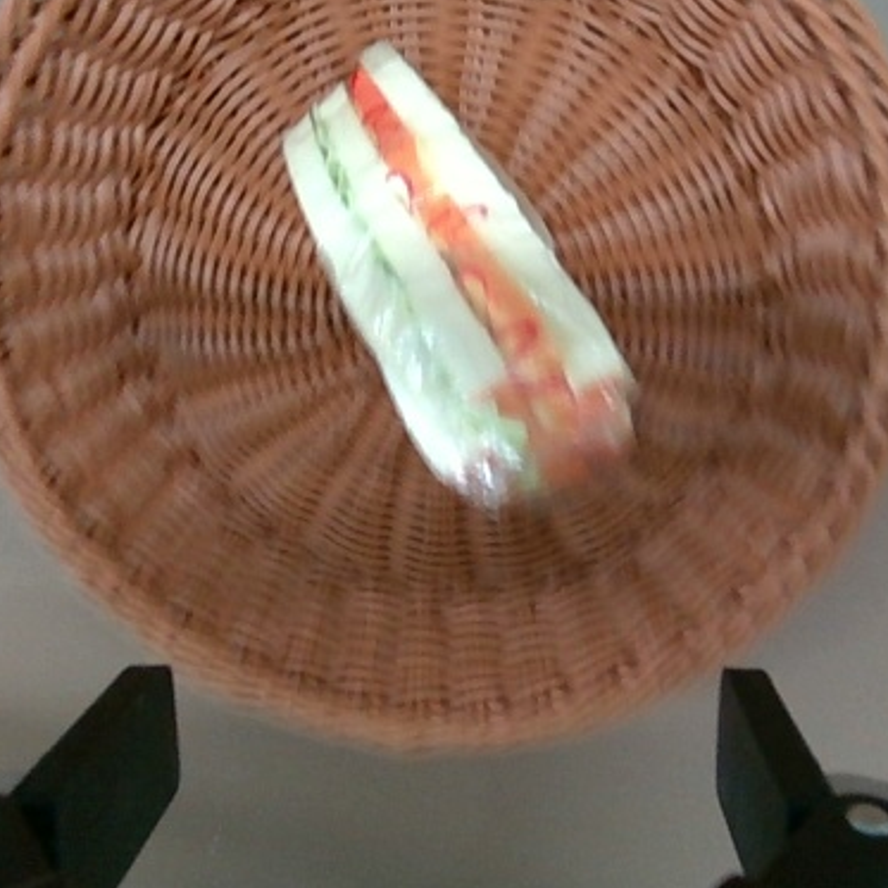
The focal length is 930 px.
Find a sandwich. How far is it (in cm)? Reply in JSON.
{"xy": [458, 329], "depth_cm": 21.2}
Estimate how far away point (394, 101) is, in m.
0.256
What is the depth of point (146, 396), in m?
0.322
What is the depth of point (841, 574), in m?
0.347
